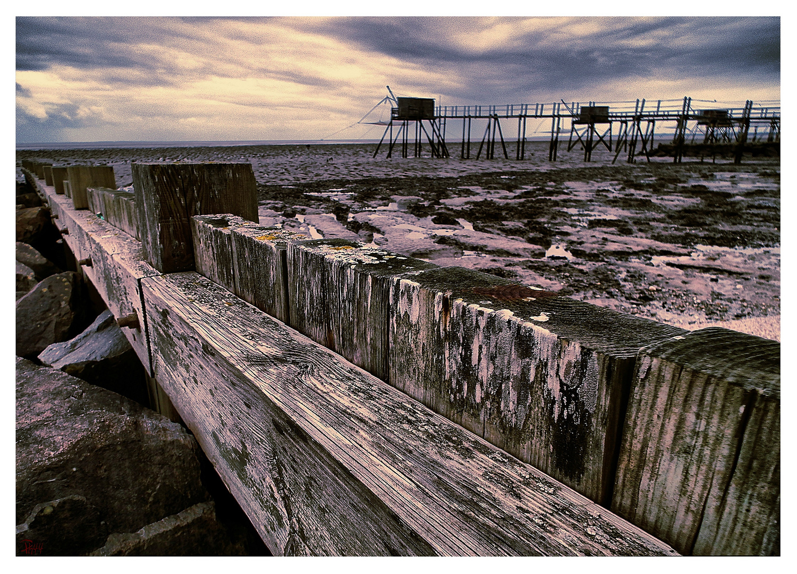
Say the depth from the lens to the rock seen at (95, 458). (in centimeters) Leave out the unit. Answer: 140
